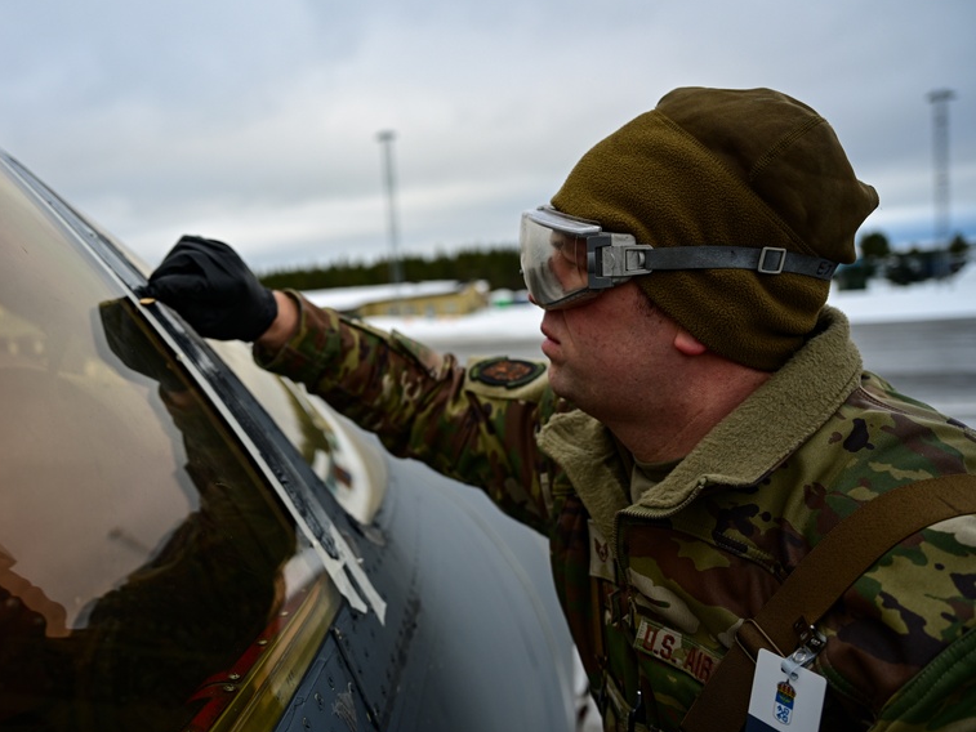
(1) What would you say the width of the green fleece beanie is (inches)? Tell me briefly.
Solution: Looks like 7.8 inches.
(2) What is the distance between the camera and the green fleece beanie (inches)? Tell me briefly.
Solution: 33.2 inches, roughly.
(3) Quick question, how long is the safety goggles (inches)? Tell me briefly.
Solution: About 9.8 inches, I think.
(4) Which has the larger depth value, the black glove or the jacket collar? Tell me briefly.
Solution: The black glove, I'd say.
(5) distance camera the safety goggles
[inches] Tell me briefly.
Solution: The camera is 34.5 inches from the safety goggles.
